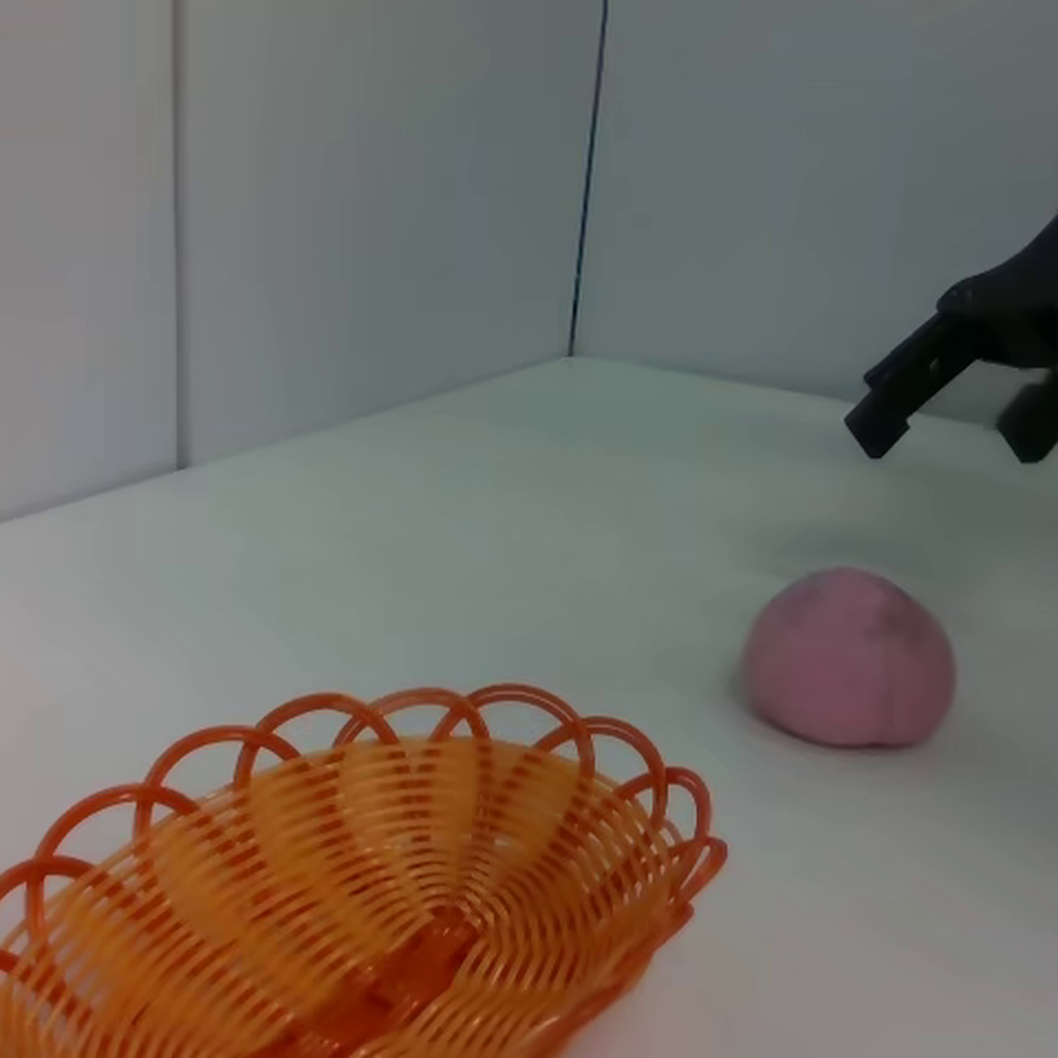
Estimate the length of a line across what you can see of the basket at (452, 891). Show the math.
Physical span ≈ 14.4 cm
Edges: (7, 871), (717, 871)
Apparent span = 717 - 7 = 710 px
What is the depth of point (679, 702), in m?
0.440
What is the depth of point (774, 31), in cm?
79.9
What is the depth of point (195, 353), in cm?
62.1
